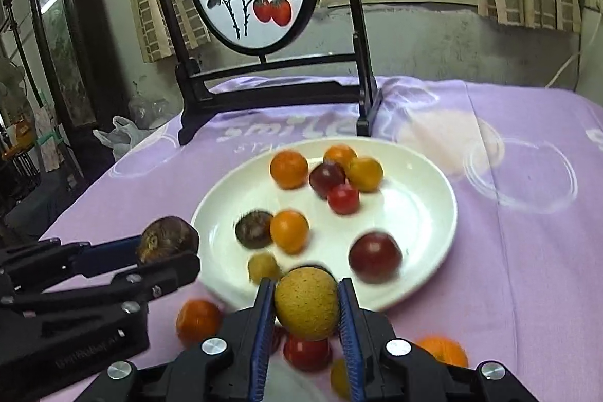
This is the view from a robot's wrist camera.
Q: Trimming the image upward from its lower edge, which of the orange at (289, 226) or the green-yellow fruit at (306, 301) is the first to be trimmed off?
A: The green-yellow fruit
Q: If both were identical tools, which would look larger to this wrist camera, the green-yellow fruit at (306, 301) or the orange at (289, 226)?
A: The green-yellow fruit
Q: To drag a selection box from the center of the orange at (289, 226) to the center of the green-yellow fruit at (306, 301) in top-origin pixel coordinates, would the y displacement be positive or negative?
A: Positive
Q: If the arm drove the camera straight at either of the orange at (289, 226) or the green-yellow fruit at (306, 301) at the same speed, which would leave more time to stop before impact?
A: The orange
